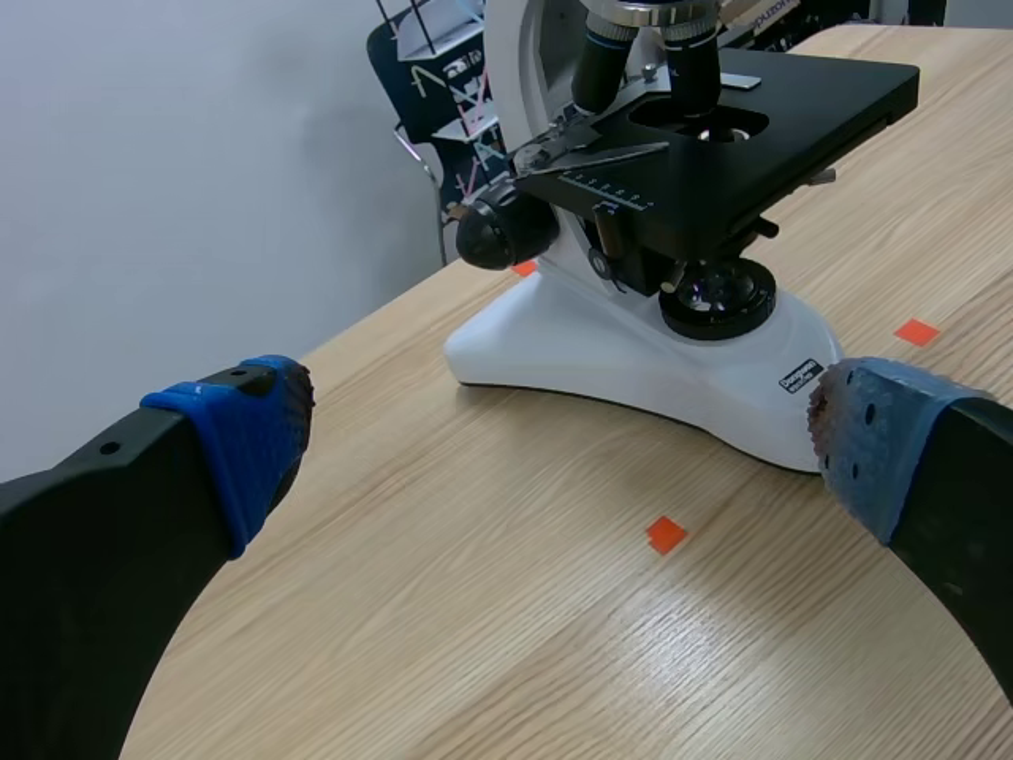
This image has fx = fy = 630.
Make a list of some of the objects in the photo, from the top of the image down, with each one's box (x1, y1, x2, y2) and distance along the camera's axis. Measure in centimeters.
white microscope: [445, 0, 918, 472]; 27.8 cm
orange tape square: [894, 320, 940, 347]; 39.3 cm
orange tape square: [647, 518, 689, 556]; 35.0 cm

